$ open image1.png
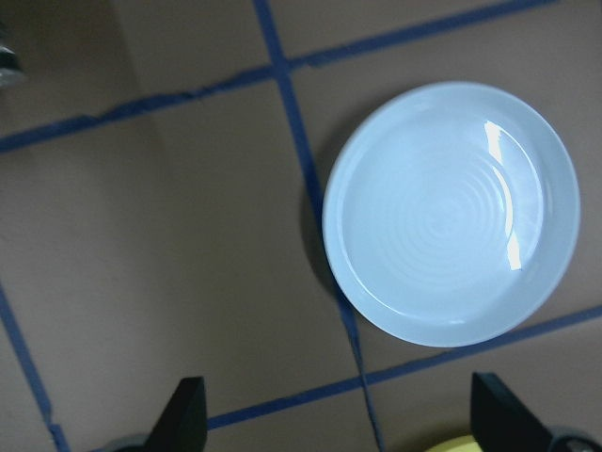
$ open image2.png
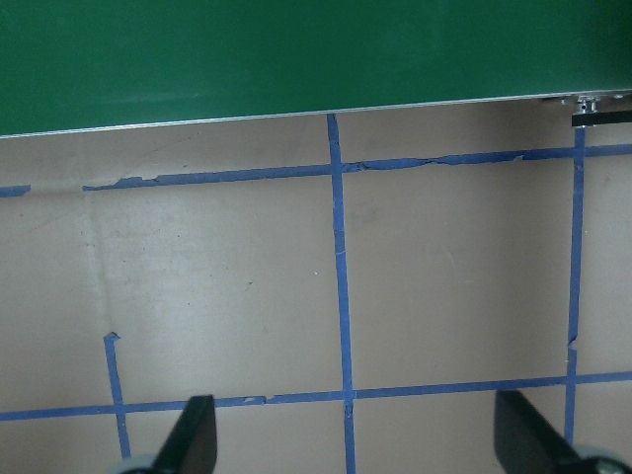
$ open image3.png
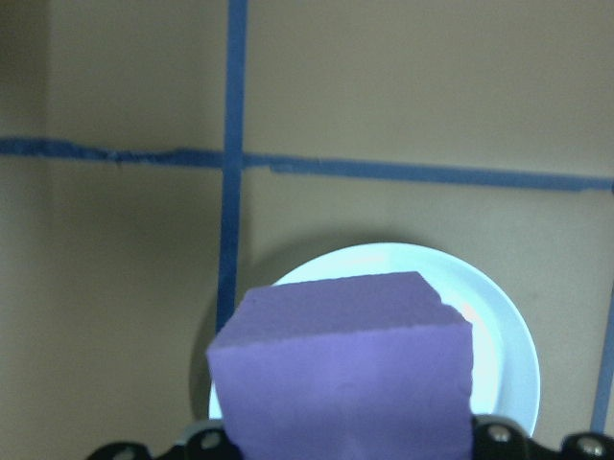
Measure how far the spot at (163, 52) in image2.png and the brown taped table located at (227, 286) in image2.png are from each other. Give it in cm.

23.0 cm

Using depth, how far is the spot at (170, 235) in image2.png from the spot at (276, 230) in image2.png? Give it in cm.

10.9 cm

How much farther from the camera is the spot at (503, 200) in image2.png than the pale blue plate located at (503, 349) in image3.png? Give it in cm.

17.3 cm

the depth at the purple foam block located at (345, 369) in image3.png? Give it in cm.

11.0 cm

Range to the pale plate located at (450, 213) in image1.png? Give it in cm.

32.2 cm

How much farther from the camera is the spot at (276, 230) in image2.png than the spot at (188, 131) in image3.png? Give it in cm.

20.7 cm

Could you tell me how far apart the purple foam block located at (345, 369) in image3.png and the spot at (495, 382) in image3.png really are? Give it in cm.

22.8 cm

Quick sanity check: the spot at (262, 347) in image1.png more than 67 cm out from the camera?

No

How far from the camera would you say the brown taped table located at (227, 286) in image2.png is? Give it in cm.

47.6 cm

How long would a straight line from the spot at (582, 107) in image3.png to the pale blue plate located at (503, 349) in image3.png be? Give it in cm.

16.6 cm

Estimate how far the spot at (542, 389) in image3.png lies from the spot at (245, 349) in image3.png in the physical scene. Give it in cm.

28.4 cm

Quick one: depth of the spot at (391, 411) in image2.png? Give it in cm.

50.2 cm

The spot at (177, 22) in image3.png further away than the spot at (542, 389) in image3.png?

No

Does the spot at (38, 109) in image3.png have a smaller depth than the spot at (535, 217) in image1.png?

Yes

